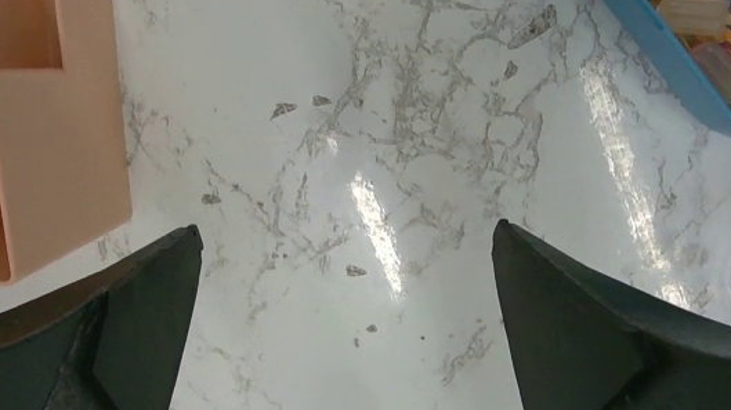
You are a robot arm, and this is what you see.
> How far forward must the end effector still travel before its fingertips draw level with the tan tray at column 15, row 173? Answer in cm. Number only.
5.3
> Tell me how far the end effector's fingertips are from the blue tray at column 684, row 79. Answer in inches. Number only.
6.4
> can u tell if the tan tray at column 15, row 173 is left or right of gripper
left
